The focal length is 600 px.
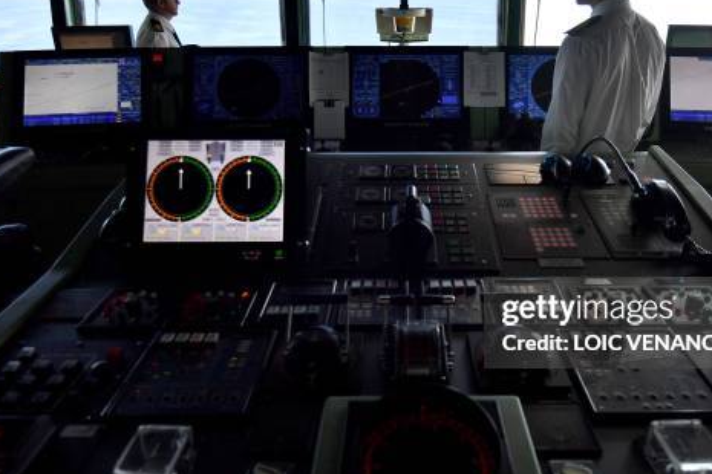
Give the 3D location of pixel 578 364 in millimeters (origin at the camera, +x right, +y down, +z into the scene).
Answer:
(332, 191, 885)

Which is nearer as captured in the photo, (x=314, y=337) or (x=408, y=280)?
(x=314, y=337)

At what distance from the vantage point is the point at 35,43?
6.03m

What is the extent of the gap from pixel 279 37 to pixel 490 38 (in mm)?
1780

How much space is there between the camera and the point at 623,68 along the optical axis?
7.25 feet

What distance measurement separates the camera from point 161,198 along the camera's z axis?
48.4 inches

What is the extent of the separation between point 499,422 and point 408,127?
203cm

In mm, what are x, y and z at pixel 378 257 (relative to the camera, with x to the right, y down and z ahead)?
(48, 42, 1235)

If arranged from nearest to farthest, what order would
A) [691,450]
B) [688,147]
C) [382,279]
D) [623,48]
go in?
[691,450] < [382,279] < [623,48] < [688,147]

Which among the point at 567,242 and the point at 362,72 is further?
the point at 362,72

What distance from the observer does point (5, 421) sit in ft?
2.61

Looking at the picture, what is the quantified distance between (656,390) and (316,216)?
793 mm

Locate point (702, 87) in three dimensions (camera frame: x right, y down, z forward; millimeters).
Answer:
(1574, -679, 2618)

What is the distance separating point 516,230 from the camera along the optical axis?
51.4 inches

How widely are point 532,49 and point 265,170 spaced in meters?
1.86

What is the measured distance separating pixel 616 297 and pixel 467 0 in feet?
16.2

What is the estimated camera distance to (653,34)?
2251 mm

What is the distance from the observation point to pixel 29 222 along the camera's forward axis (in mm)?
2867

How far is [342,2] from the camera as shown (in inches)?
195

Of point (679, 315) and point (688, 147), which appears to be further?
point (688, 147)

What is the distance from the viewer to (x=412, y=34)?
3136 mm

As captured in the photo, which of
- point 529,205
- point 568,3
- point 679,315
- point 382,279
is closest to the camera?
point 679,315

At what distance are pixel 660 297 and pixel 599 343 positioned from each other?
0.19 metres
